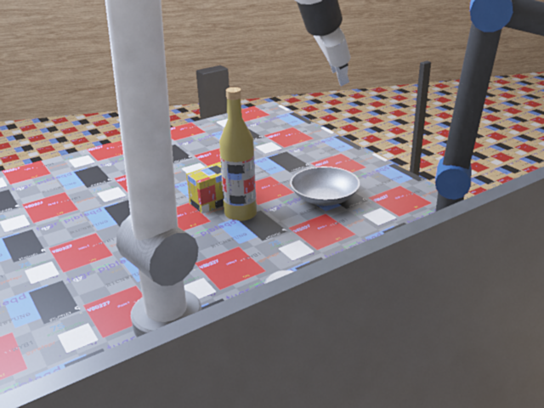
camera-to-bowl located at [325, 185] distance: 1.51m
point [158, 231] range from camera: 0.95m
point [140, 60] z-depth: 0.82m
